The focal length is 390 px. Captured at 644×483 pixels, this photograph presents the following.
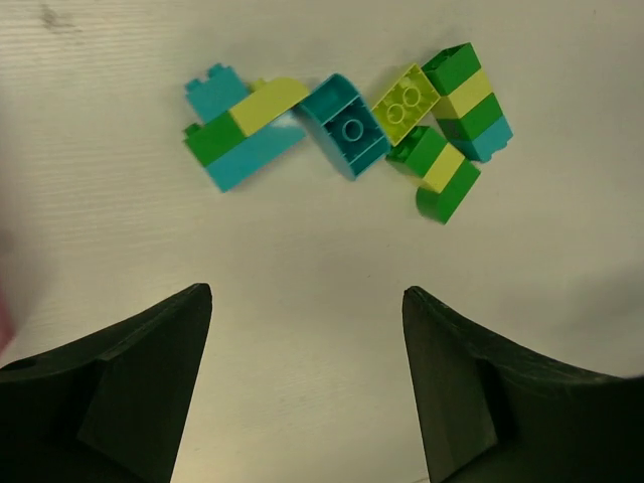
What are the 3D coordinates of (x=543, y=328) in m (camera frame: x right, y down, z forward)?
(0.233, 0.083, 0.402)

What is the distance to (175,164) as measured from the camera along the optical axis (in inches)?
10.04

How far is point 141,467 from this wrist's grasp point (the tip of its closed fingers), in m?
0.076

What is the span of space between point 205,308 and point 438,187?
0.198 metres

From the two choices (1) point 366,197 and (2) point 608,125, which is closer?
(1) point 366,197

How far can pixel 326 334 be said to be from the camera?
1.074 feet

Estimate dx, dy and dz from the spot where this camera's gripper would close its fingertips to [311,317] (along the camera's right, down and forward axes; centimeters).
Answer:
(0.0, 3.9, 16.9)

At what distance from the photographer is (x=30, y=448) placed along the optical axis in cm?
6.1

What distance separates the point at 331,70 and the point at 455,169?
0.363 ft

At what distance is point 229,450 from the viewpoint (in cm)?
33.4

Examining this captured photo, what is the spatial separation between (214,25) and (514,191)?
0.885 feet

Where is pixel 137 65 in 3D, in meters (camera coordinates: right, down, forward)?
(-0.108, -0.109, 0.233)

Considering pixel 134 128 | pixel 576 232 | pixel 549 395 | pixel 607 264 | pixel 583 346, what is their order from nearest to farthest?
pixel 549 395 < pixel 134 128 < pixel 576 232 < pixel 607 264 < pixel 583 346

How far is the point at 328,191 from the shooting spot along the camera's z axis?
11.45 inches

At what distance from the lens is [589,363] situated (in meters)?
0.441

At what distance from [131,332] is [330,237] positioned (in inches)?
8.50

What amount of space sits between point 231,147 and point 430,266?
7.70 inches

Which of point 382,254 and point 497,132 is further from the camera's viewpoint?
point 382,254

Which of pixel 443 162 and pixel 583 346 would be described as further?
pixel 583 346

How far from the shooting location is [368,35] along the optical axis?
0.873 ft

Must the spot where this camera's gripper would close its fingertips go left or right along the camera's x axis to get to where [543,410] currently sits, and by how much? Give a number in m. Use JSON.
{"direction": "right", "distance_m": 0.037}

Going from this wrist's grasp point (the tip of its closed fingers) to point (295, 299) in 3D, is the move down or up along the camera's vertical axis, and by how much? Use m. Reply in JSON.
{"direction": "down", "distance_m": 0.023}

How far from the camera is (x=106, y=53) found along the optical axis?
0.226 meters

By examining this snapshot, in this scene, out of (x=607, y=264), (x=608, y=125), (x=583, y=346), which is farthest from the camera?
(x=583, y=346)

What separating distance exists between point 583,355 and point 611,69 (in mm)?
294

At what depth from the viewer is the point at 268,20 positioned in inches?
9.67

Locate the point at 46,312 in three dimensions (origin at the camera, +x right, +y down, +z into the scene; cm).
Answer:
(-18.0, 4.3, 25.9)
